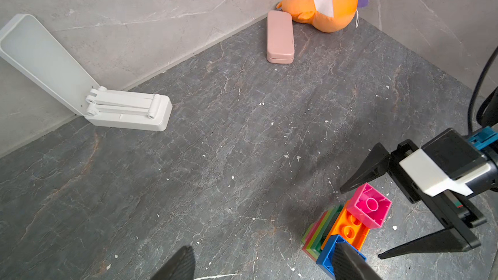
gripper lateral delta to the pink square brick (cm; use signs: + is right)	11.4
